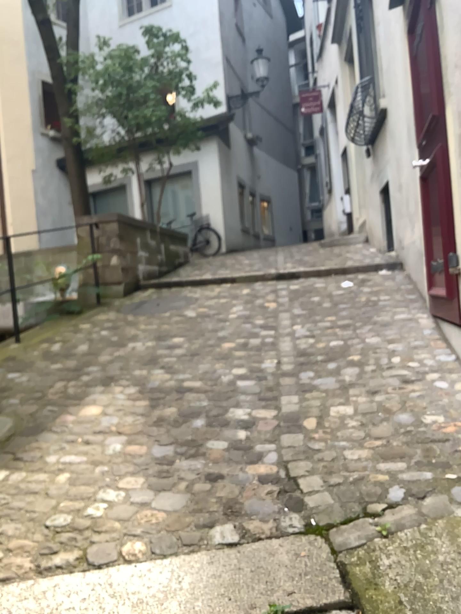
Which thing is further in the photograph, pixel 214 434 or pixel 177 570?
pixel 214 434

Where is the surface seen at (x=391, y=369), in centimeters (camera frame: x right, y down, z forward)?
(81, 34, 259)

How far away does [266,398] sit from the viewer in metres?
2.49

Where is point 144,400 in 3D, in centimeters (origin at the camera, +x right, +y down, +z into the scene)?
(-43, 50, 259)

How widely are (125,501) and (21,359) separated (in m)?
1.98

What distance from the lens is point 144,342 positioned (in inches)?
139

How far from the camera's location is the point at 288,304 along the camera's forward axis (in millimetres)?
4281

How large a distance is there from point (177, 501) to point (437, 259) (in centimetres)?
202

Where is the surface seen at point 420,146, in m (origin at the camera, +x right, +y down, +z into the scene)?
(1.01, -0.82, 2.75)

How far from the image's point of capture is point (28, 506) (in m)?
1.77

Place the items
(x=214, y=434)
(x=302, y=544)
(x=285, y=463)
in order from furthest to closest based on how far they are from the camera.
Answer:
(x=214, y=434), (x=285, y=463), (x=302, y=544)

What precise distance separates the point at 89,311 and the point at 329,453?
3.33m

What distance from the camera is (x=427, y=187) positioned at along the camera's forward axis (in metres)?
2.83

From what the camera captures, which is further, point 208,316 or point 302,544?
point 208,316

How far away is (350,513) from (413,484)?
0.24 metres

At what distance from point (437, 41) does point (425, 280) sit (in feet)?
4.80

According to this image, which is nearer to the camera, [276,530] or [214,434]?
[276,530]

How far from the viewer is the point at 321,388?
2.51 m

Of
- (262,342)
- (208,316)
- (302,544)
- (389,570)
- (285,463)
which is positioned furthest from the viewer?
(208,316)

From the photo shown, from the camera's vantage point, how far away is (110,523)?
1.62 m

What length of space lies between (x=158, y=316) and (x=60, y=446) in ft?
6.85

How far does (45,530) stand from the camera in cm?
161

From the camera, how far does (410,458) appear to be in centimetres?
180
